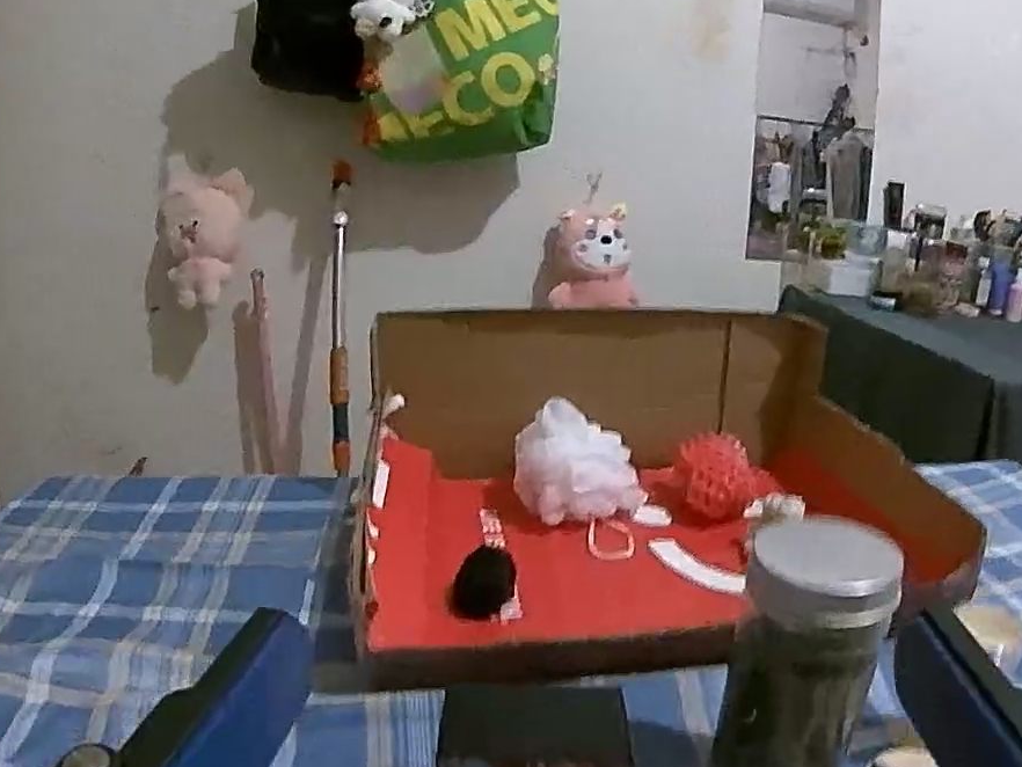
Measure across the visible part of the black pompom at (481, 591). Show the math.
Actual size ≈ 4.2 cm
Endpoints: (474, 618), (495, 547)
Apparent size = √((495 − 474)² + (618 − 547)²) = 74 px
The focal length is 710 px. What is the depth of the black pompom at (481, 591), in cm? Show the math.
Depth = focal length × actual size ÷ apparent size = 710 × 4.2 ÷ 74 = 40.3 cm
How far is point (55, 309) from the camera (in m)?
1.159
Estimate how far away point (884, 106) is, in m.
1.410
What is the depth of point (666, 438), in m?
0.598
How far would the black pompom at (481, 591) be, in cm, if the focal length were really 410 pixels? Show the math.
Depth = focal length × actual size ÷ apparent size = 410 × 4.2 ÷ 74 = 23.3 cm
